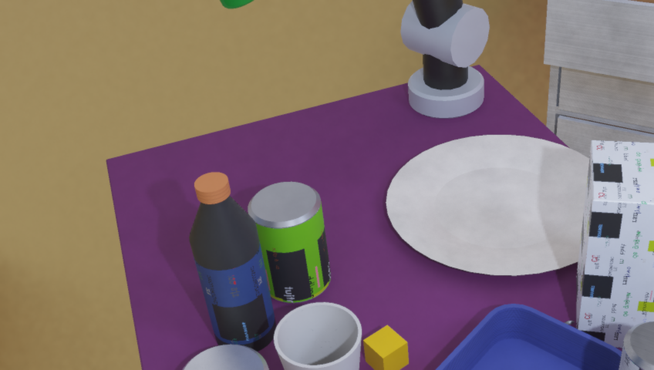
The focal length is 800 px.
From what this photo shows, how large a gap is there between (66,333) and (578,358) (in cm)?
136.0

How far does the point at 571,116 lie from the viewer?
1.701 m

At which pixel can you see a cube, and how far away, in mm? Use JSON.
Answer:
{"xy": [385, 350], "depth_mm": 739}

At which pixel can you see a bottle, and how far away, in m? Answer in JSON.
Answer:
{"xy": [230, 267], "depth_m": 0.724}

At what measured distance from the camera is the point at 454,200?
37.35 inches

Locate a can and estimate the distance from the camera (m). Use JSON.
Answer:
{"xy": [291, 240], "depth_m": 0.788}

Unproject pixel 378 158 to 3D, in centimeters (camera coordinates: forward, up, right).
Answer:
(104.2, 3.5, 6.7)

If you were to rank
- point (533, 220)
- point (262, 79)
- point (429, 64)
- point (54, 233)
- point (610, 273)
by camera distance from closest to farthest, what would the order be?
point (610, 273) → point (533, 220) → point (429, 64) → point (54, 233) → point (262, 79)

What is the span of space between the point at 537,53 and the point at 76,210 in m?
1.520

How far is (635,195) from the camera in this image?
25.89 inches

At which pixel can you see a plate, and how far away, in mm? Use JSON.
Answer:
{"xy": [493, 204], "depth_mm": 934}

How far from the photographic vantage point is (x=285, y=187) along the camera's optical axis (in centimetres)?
82.3

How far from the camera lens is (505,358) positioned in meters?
0.751

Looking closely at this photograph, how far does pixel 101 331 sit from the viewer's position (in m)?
1.795

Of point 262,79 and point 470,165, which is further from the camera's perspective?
point 262,79

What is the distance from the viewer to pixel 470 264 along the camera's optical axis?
0.841 meters

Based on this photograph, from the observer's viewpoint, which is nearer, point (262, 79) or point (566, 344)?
point (566, 344)

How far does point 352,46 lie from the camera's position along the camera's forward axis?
9.185ft

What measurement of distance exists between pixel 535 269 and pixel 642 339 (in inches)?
9.52

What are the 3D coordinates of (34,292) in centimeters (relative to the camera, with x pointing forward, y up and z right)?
(192.6, -25.8, -70.2)

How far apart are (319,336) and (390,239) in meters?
0.212
